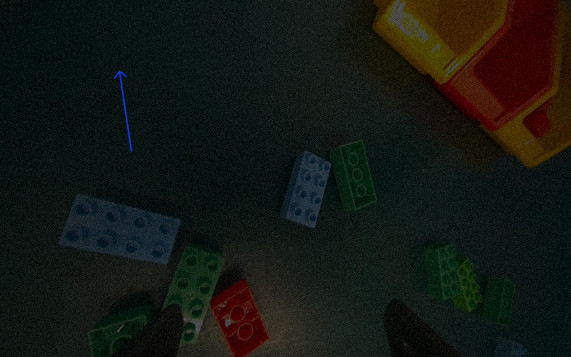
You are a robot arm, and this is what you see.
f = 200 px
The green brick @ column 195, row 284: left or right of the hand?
Left, no doubt.
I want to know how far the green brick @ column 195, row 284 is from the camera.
Estimated at 154 millimetres.
